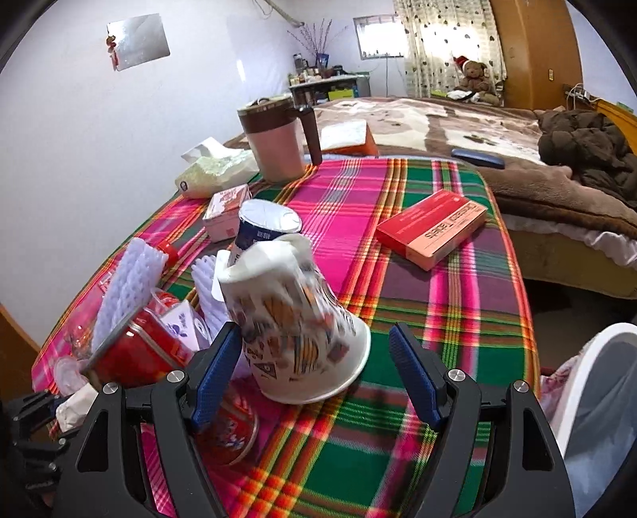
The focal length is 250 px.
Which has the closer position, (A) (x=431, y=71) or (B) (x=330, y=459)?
(B) (x=330, y=459)

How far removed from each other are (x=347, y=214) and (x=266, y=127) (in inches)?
6.72

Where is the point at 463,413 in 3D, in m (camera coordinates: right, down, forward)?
(0.044, 0.043, 0.052)

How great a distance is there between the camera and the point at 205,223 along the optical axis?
25.5 centimetres

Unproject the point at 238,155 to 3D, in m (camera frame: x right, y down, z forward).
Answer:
(-0.124, -0.185, 0.370)

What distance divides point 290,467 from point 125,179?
1.393 meters

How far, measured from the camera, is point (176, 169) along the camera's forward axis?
4.011ft

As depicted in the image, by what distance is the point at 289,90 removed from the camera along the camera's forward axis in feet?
6.354

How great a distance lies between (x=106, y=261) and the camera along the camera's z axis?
0.319 m

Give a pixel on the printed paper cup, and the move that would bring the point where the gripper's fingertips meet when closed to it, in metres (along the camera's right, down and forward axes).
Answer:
(294,330), offset (-0.009, -0.008, -0.024)

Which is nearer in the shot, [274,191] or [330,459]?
[330,459]

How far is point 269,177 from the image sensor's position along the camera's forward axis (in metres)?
0.363

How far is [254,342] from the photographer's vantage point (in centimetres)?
10.9

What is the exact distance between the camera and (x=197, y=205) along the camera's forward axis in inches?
14.65

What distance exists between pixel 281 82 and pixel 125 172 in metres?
1.658

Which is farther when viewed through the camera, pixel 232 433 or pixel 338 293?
pixel 338 293

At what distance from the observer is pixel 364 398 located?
12.1 centimetres

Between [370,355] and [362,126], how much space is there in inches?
15.41
